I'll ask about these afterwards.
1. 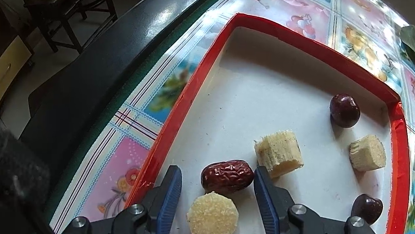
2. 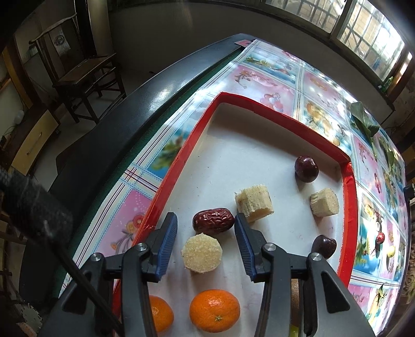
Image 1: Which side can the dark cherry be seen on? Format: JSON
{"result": "right"}
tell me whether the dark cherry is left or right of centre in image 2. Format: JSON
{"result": "right"}
